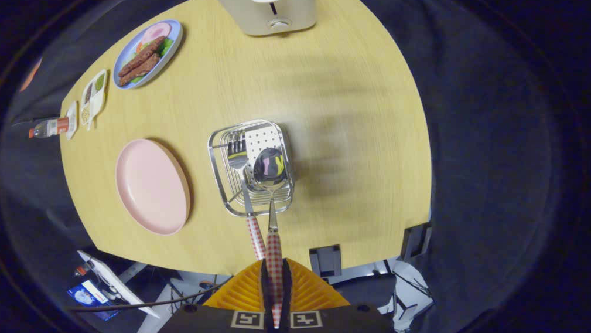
- I want to know how far the spot at <330, 191> is from the pink plate @ <152, 184>. Roughly is fine. Tell me briefly.
- Estimated: 33 cm.
- How far are the spot at <374, 218> and the spot at <153, 105> from each other? Roughly is fine. Tell me briefly.
- Best guess: 47 cm.
- What depth does the camera see the pink plate @ <152, 184> at? Roughly is fine. Answer in a sentence.
- It's about 29 cm away.
- What's the camera's distance to the spot at <293, 136>? Roughly is fine. Tell me briefly.
- Depth: 27 cm.
- How far is the spot at <196, 228> from me, looking through this camera? Roughly is fine. Tell me briefly.
- Close to 31 cm.
